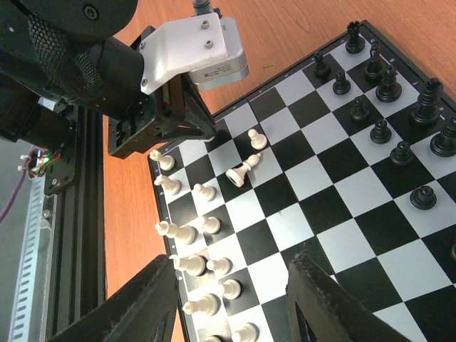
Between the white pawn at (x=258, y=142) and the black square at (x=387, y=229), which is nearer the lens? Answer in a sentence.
Pretty sure it's the black square.
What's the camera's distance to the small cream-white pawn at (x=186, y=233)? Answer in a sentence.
It's roughly 10.5 in from the lens.
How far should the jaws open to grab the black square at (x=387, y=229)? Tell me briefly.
The black square at (x=387, y=229): about 1.2 in.
